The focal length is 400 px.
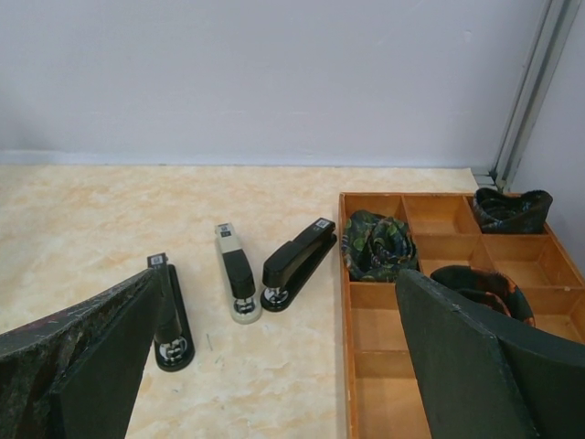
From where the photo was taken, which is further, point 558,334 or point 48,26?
point 48,26

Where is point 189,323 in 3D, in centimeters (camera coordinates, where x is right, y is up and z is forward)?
(-12.1, -12.2, 46.2)

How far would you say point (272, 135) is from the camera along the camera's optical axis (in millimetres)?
725

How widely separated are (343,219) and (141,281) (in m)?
0.417

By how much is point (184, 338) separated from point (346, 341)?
17.9 centimetres

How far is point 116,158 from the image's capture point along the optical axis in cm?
78.0

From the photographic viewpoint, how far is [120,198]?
668mm

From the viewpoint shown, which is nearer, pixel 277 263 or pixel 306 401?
pixel 306 401

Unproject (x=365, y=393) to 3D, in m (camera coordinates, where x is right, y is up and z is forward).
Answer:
(0.071, -0.171, 0.386)

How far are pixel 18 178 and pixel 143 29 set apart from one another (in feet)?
1.217

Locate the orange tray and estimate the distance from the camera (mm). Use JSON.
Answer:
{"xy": [375, 327], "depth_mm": 443}

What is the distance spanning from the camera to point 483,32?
0.593m

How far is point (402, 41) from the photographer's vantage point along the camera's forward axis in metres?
0.609

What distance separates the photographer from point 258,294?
1.600 feet

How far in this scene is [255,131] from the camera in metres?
0.723

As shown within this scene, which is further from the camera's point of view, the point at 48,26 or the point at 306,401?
the point at 48,26

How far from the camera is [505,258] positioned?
1.641 feet

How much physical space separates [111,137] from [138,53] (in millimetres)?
183
